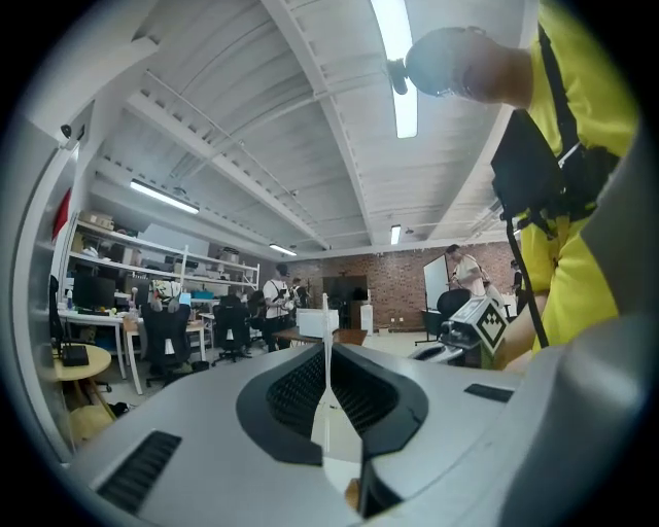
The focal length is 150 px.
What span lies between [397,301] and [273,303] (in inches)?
141.95

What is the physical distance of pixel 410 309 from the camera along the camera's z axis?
4.180m

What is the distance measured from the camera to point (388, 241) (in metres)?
4.663

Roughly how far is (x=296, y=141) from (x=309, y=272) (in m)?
4.233

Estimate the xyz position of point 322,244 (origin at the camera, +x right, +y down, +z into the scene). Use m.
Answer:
(-0.207, -0.577, 4.736)

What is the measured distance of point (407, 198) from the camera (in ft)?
8.682

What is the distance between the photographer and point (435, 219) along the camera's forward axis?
11.151ft

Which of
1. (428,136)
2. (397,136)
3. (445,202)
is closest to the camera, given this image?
(397,136)

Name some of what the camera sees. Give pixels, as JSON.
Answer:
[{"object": "card", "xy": [325, 339]}]

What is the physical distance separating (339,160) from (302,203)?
48.02 inches

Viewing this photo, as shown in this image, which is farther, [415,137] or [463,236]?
[463,236]

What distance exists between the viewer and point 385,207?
2993 mm

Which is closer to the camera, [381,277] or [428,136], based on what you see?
[428,136]

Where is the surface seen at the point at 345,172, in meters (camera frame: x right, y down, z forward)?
(0.232, -1.326, 2.073)

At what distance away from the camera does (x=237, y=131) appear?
1.271 metres

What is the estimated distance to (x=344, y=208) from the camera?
3071 mm

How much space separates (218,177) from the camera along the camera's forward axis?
6.372 ft

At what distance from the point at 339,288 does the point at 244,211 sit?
3.105 metres
